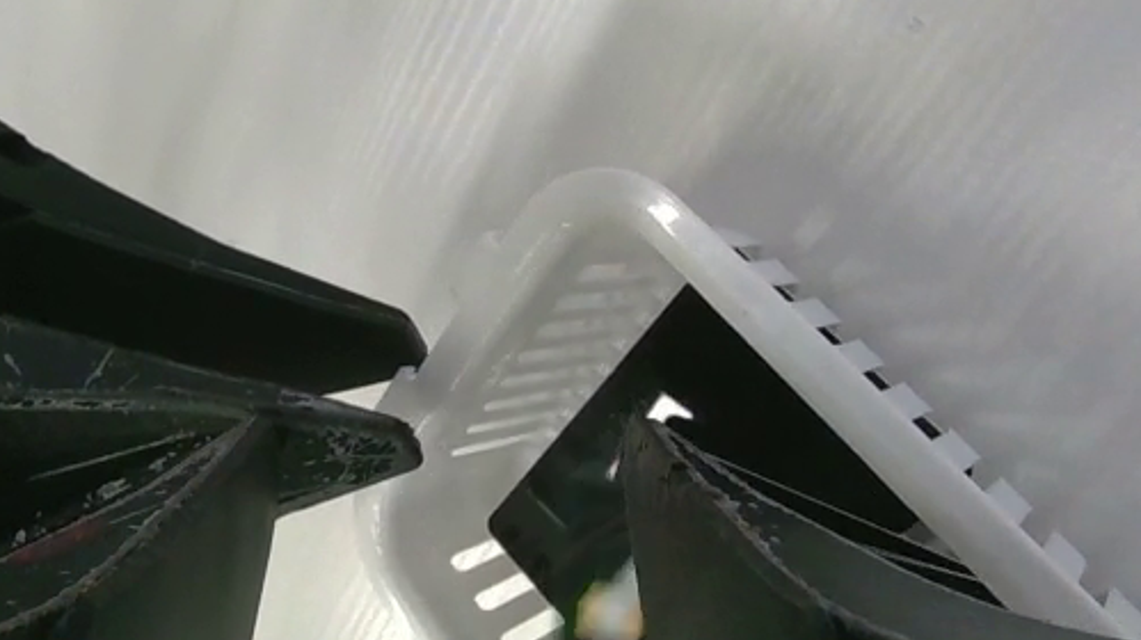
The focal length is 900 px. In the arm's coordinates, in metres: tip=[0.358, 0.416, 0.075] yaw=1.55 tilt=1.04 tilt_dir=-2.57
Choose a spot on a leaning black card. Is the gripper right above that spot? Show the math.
Leaning black card: pixel (577, 504)
Spot straight below the gripper: (571, 411)
Offset right in the picture ≈ 0.002 m
Offset up in the picture ≈ -0.018 m
Picture right, in the arm's axes = (cos(yaw), sin(yaw)) = (cos(1.55), sin(1.55)) = (0.021, 1.000)
Picture up, in the arm's axes = (-sin(yaw), cos(yaw)) = (-1.000, 0.021)
Move = offset right * picture right + offset up * picture up = 0.002 * (0.021, 1.000) + (-0.018) * (-1.000, 0.021) = (0.018, 0.002) m
Target = tip + move = (0.358, 0.416) + (0.018, 0.002) = (0.376, 0.418) m
Length of the move = sqrt(0.018^2 + 0.002^2) = 0.018 m
Lined up (within 0.02 m)? 0.018 < 0.02, so yes
